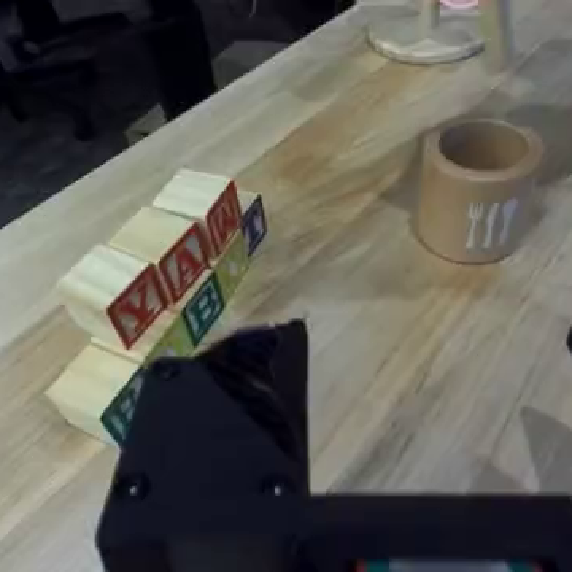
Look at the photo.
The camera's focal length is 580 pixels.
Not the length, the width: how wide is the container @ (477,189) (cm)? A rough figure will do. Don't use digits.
Six centimetres.
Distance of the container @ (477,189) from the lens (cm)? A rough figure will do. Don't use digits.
Twenty-eight centimetres.
